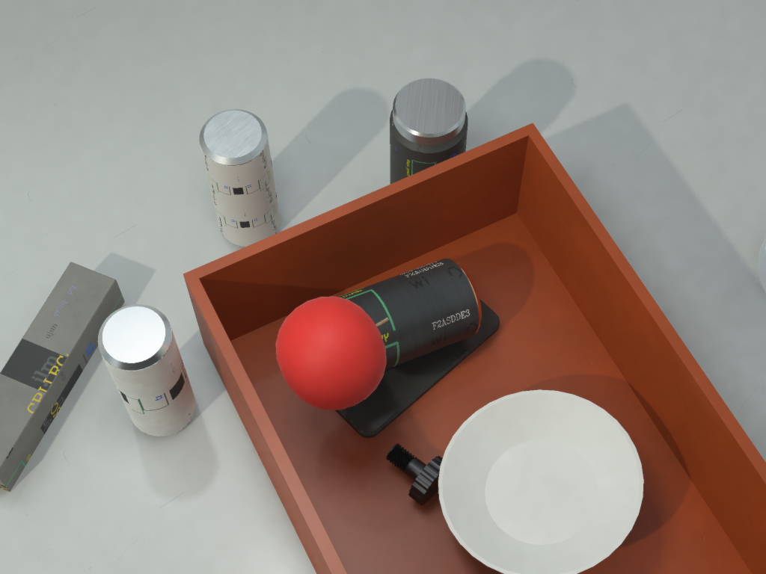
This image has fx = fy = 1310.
Of the can at (147, 369) and the spot at pixel (43, 147), which is a longer way from the camera? Answer: The spot at pixel (43, 147).
Of the spot at pixel (409, 540) and the spot at pixel (531, 96), which is a longer way from the camera? Answer: The spot at pixel (531, 96).
Of the plate at (541, 483) and the spot at pixel (55, 31), which is a longer way from the camera? Answer: The spot at pixel (55, 31).
Let me check the distance from the plate at (541, 483) to the bolt at (417, 473). [cm] Answer: 9.3 cm.
Can you tell how far the bolt at (417, 473) is from the camera? [cm] Answer: 99.5 cm.
Kindly provide the distance between the spot at pixel (43, 147) and the can at (147, 369). [cm] Answer: 33.5 cm.
